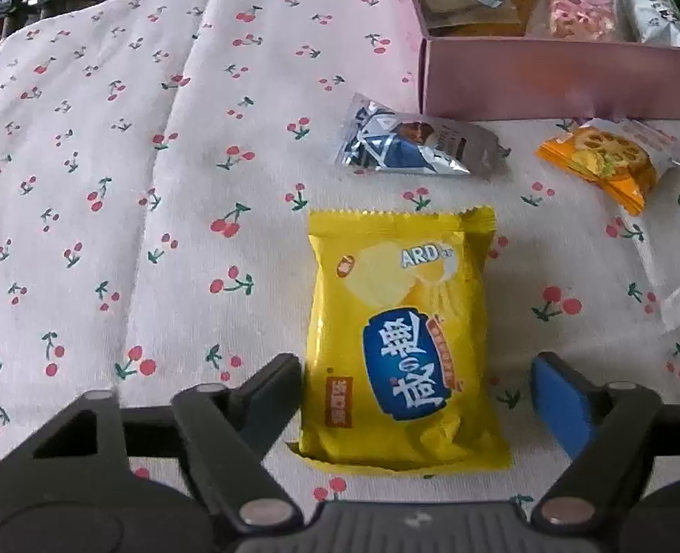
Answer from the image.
**Say the depth of point x=262, y=169. In cm, please.**
Around 18.6 cm

**For point x=514, y=244 and point x=173, y=10, whose distance to the camera is larger?**
Point x=173, y=10

**Please compute the straight-line distance between point x=323, y=76 and point x=514, y=244. In cm, please.**
Around 11.2 cm

**From where this photo was taken, how far away is point x=431, y=45 (cm)?**
Around 15.5 cm

**Which one is closer to the lens, point x=189, y=385 or point x=302, y=400, in this image?**
Point x=302, y=400

**distance from camera to point x=323, y=76 (cm)?**
Around 20.9 cm

